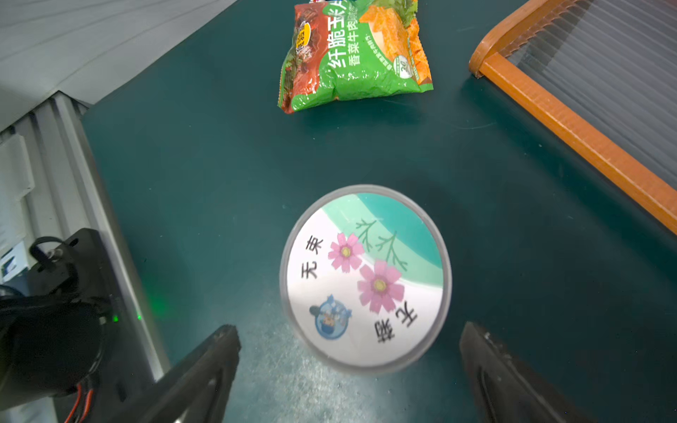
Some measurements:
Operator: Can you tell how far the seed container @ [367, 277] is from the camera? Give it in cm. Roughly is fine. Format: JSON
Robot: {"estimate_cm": 12}
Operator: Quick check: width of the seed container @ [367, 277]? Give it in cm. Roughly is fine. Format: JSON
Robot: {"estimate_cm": 8}
